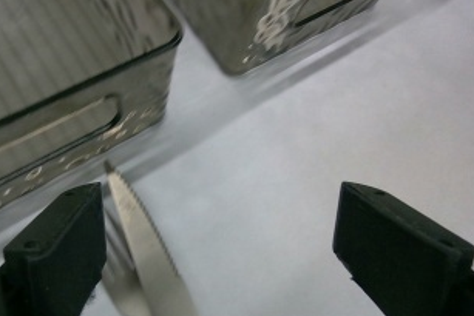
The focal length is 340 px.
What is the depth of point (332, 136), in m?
0.223
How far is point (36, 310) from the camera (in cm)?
6.5
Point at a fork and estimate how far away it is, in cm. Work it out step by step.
Pixel: (121, 279)
Endpoints: (108, 292), (140, 281)
Apparent span = √((140 − 108)² + (292 − 281)²) = 34 px
Real span ≈ 1.7 cm
Depth = focal length × real span / apparent span = 340 × 1.7 / 34 = 17.0 cm
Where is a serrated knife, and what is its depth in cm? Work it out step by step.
Pixel: (173, 309)
Endpoints: (136, 267), (168, 256)
Apparent span = √((168 − 136)² + (267 − 256)²) = 34 px
Real span ≈ 1.7 cm
Depth = focal length × real span / apparent span = 340 × 1.7 / 34 = 17.0 cm
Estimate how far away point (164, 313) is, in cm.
17.3
